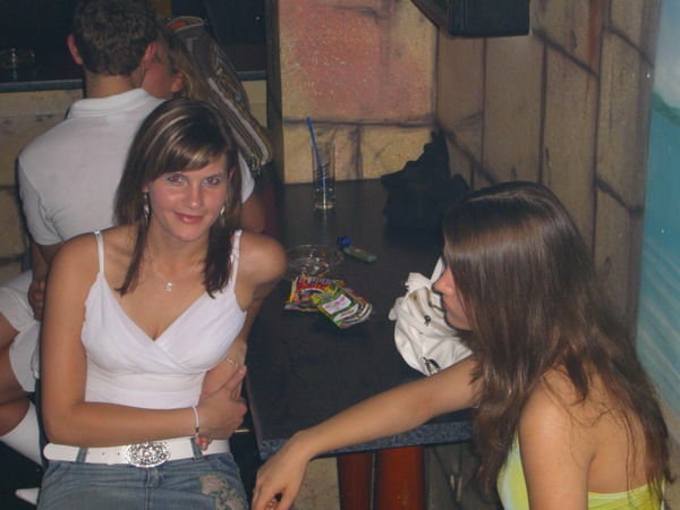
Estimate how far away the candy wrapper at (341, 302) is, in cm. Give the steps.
Edge pixels: (324, 290), (363, 322)
Real size ≈ 9.8 cm
Apparent size = √((363 − 324)² + (322 − 290)²) = 50 px
Focal length ≈ 1330 px
Distance from the camera = focal length × real size / apparent size = 1330 × 9.8 / 50 = 260.7 cm
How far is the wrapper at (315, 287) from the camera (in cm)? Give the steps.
Edge pixels: (293, 279), (344, 286)
Real size ≈ 10.2 cm
Apparent size = √((344 − 293)² + (286 − 279)²) = 51 px
Distance from the camera = focal length × real size / apparent size = 1330 × 10.2 / 51 = 266.0 cm
